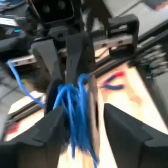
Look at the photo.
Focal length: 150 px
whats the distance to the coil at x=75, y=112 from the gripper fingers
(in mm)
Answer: 9 millimeters
